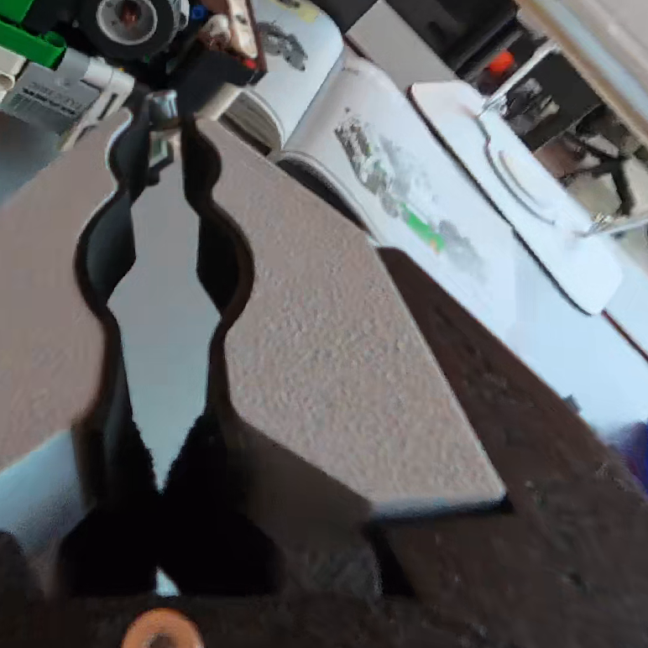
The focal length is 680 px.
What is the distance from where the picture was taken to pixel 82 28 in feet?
0.584

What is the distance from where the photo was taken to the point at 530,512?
0.241 feet

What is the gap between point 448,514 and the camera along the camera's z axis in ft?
0.236

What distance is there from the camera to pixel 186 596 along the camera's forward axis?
18.9 centimetres

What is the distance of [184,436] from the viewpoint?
23.3 centimetres

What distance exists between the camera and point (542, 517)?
73mm

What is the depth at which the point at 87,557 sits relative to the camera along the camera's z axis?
0.588 ft
